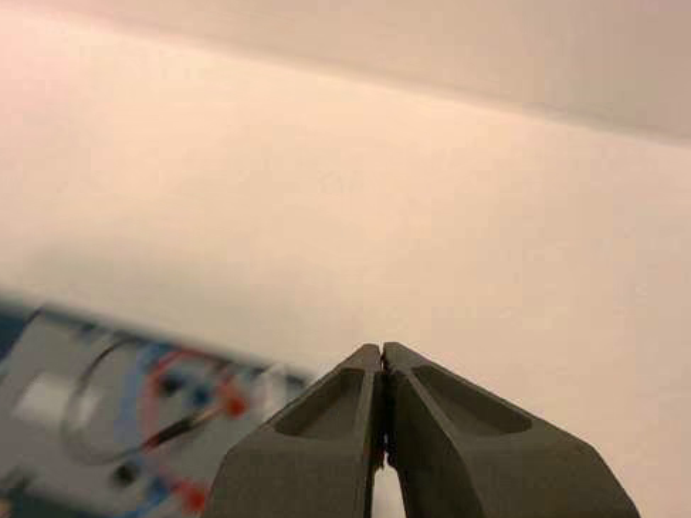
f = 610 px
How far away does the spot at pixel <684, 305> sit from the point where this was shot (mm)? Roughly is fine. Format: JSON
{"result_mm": 480}
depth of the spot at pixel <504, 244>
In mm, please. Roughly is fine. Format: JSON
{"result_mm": 521}
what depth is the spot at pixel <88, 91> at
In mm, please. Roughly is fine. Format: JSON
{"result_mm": 671}
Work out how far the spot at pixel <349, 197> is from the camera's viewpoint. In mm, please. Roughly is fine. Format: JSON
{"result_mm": 561}
